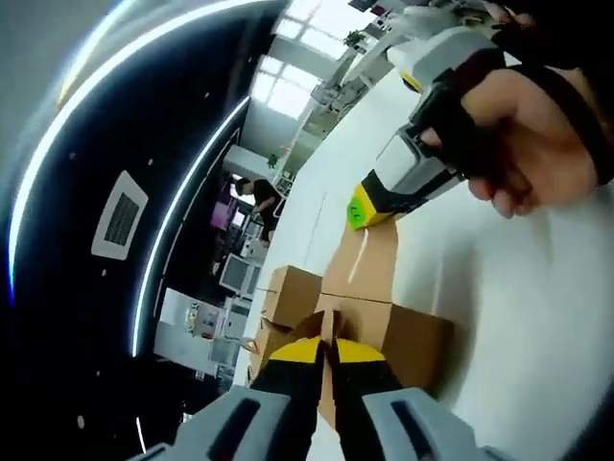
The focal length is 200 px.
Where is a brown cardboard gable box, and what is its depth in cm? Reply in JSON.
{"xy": [293, 292], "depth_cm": 31.7}
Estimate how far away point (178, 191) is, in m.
3.06
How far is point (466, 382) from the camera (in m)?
0.10
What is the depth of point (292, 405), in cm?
5.2
